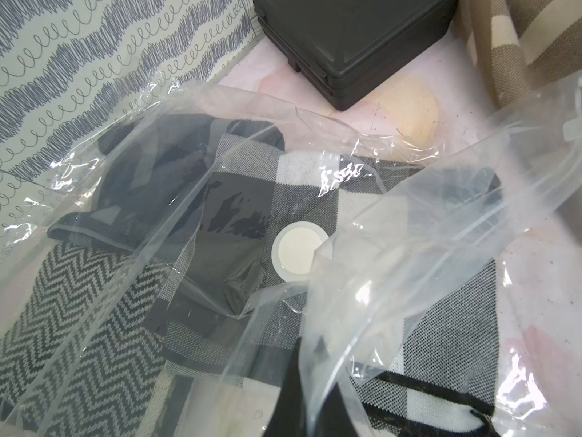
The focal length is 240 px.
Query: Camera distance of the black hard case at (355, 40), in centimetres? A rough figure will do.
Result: 28
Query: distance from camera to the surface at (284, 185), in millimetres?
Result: 272
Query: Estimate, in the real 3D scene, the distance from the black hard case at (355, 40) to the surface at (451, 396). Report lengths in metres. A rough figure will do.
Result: 0.34
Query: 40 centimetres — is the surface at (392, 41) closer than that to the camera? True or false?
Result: true
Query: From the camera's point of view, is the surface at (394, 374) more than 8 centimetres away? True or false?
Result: true
